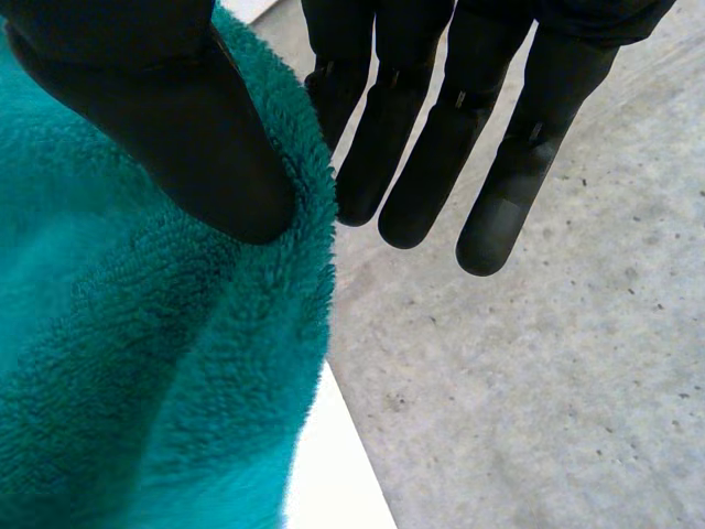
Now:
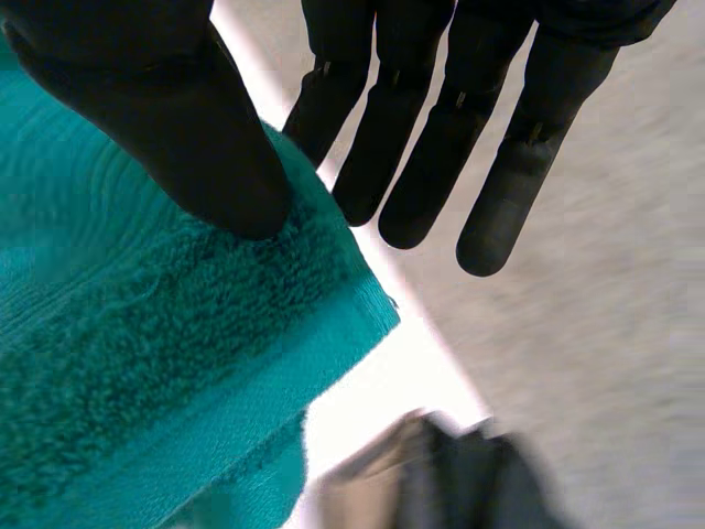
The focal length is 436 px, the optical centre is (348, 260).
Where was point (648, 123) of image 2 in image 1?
[670, 381]
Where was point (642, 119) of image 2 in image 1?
[664, 375]
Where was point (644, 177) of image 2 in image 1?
[673, 440]
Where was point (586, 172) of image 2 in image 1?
[606, 420]
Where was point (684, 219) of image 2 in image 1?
out of view
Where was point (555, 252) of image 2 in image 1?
[574, 509]
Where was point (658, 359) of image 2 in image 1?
out of view
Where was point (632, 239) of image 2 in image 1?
[666, 513]
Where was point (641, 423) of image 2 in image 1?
out of view
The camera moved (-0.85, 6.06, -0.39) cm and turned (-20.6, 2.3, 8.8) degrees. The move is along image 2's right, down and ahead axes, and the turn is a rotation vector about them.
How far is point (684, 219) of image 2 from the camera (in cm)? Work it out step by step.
Same point in image 1: out of view, so can't triangulate
Estimated depth: about 49.2 cm
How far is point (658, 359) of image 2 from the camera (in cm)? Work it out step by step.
Same point in image 1: out of view, so can't triangulate
Estimated depth: about 52.6 cm
